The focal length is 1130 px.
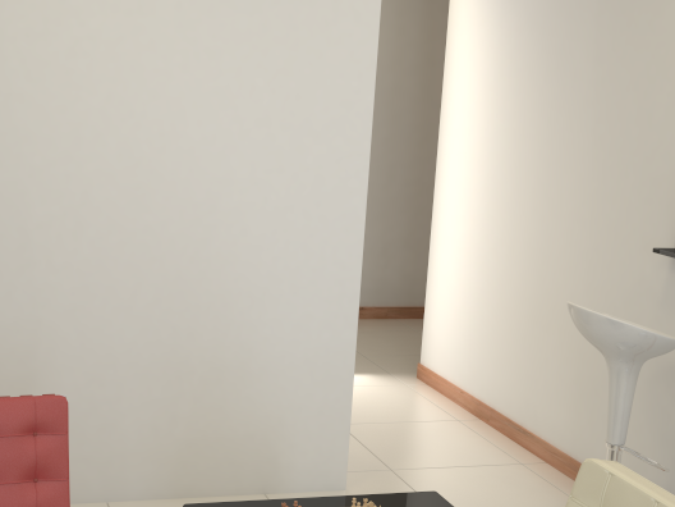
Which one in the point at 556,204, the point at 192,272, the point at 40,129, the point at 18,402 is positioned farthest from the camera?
the point at 556,204

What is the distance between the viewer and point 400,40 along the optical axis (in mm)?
8549

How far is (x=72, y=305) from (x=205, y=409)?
0.74 m

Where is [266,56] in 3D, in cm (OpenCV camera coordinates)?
(-29, -81, 467)

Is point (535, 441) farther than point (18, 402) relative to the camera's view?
Yes

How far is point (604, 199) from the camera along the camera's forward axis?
5.32 metres

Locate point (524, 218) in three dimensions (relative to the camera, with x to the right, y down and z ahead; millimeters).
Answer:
(971, -185, 5989)

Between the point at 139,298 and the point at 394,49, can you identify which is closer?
the point at 139,298

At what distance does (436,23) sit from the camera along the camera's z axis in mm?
8631

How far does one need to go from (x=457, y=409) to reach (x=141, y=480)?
7.66ft

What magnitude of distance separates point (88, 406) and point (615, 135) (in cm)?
264

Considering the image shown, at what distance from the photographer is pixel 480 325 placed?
6435 millimetres

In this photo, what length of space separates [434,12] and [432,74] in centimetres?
47

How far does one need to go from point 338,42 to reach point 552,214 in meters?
1.59

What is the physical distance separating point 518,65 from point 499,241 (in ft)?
3.10

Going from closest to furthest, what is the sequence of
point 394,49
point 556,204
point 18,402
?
1. point 18,402
2. point 556,204
3. point 394,49

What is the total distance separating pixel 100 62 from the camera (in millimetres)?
4435

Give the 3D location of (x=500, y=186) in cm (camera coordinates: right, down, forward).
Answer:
(88, -37, 623)

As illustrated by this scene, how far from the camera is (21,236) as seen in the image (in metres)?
4.44

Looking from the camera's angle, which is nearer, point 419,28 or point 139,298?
point 139,298

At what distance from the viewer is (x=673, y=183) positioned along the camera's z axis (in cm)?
486

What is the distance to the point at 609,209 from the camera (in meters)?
5.29

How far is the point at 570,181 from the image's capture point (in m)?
5.58
